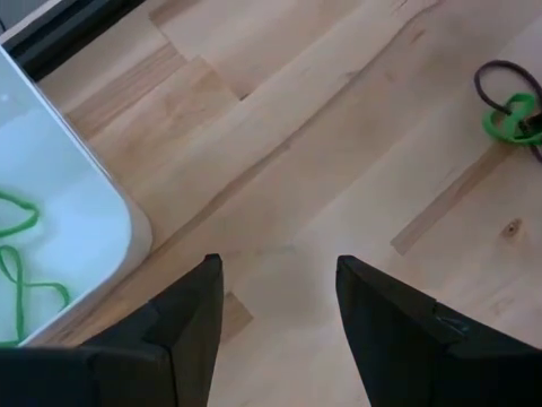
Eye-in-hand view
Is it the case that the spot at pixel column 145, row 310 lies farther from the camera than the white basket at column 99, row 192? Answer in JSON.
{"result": false}
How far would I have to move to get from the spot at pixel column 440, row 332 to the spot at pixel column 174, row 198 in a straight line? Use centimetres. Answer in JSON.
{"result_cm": 19.0}
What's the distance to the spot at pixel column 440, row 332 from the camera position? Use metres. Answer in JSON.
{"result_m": 0.064}
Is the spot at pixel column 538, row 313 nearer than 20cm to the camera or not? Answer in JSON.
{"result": false}
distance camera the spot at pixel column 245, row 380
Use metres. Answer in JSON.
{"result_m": 0.219}
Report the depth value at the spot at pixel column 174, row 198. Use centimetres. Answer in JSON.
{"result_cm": 22.9}
